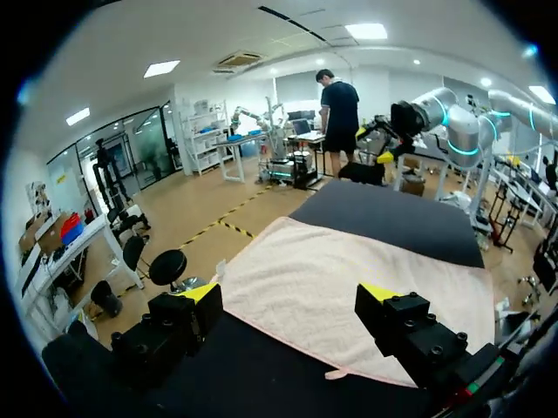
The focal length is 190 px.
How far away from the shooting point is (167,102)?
269.3 centimetres

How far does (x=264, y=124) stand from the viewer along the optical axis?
237.9cm

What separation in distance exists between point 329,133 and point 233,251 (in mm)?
1590

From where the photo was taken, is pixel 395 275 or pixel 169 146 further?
pixel 169 146

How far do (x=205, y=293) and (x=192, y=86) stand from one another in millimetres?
4031

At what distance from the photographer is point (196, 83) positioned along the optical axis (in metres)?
2.64

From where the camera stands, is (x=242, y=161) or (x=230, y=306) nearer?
(x=230, y=306)

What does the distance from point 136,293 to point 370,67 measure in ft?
17.83

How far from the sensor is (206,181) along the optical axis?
3.09m

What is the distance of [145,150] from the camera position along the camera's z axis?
9.848 ft

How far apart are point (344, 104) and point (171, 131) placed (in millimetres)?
3576

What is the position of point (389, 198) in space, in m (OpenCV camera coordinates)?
(0.408, -0.067, 0.650)

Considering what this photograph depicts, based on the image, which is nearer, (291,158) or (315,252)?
(315,252)

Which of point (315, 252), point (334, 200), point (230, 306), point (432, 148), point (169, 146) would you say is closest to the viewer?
point (230, 306)

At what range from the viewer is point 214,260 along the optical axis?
1450mm

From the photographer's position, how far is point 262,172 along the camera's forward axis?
275.8 cm

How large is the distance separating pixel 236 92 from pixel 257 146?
1513 mm

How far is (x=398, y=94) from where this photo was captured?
2880 millimetres

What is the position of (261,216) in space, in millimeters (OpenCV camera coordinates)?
(-267, 6, 1964)

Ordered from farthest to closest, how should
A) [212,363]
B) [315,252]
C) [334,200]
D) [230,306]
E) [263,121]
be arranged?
[263,121] → [334,200] → [315,252] → [230,306] → [212,363]

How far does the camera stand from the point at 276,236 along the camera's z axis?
0.51 meters

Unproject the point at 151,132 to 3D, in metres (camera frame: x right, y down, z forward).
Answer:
(-2.970, -1.832, 2.955)

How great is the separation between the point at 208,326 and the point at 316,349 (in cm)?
25.8
